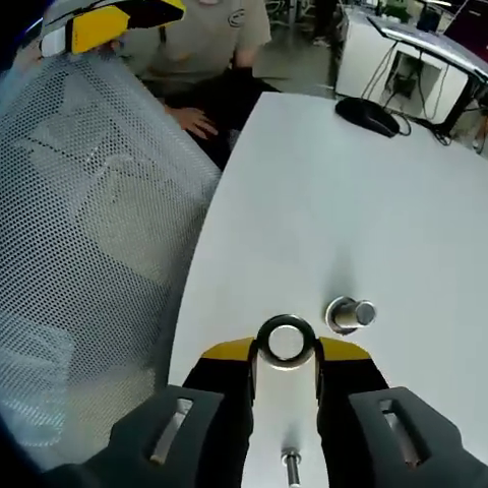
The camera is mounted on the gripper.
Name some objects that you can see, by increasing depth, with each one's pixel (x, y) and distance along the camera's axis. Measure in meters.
- silver metal bolt: [357, 314]; 0.133 m
- black computer mouse: [367, 114]; 0.271 m

